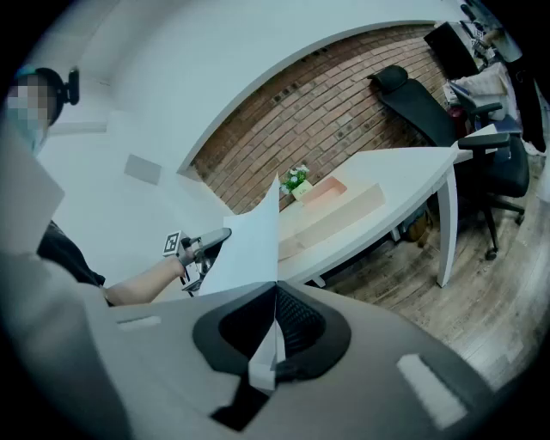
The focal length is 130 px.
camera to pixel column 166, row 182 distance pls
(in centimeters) 61.9 cm
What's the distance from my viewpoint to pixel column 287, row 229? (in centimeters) 56.9 cm
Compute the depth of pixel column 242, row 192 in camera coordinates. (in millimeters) 843 mm
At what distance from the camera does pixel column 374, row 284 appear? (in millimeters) 720 mm
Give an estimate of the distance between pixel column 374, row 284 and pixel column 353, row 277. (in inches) 6.8 in
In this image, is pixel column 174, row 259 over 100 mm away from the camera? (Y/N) Y
